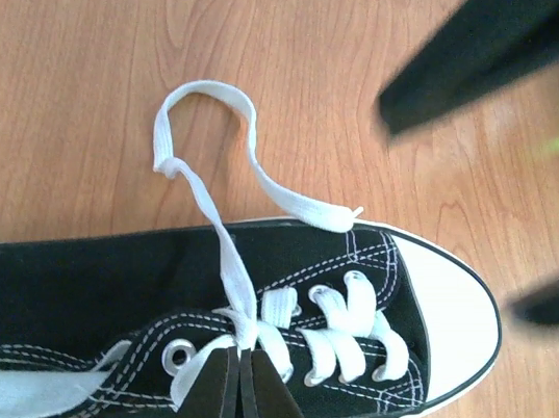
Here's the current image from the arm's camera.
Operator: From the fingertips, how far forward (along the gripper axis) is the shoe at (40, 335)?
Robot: 0.026 metres
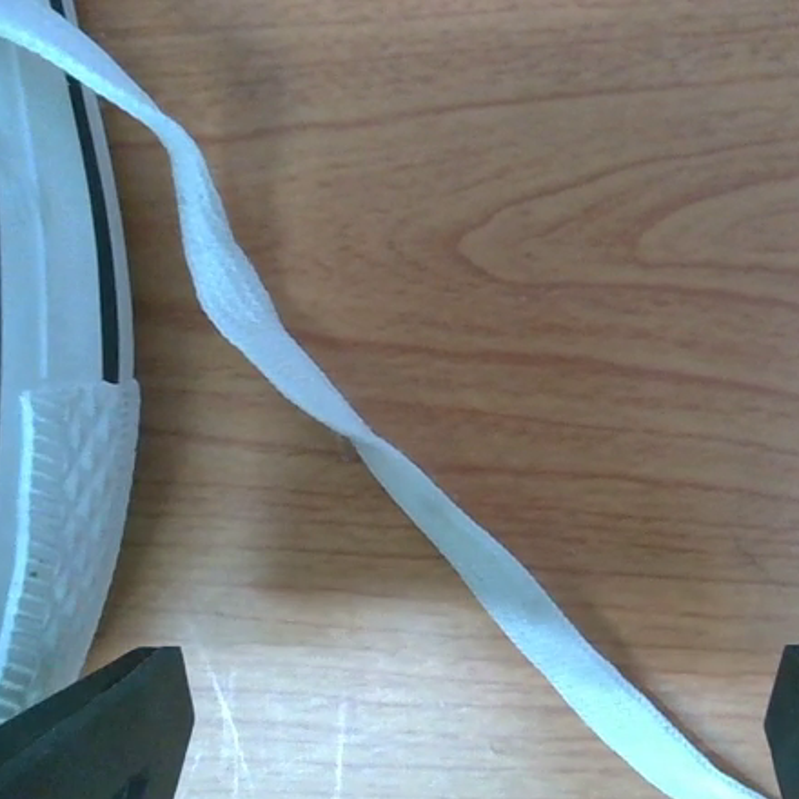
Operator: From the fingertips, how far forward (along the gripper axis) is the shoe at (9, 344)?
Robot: 0.008 metres
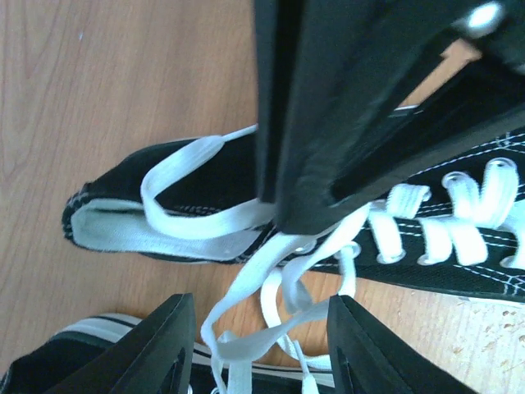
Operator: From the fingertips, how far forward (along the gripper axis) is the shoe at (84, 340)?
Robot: 0.043 metres
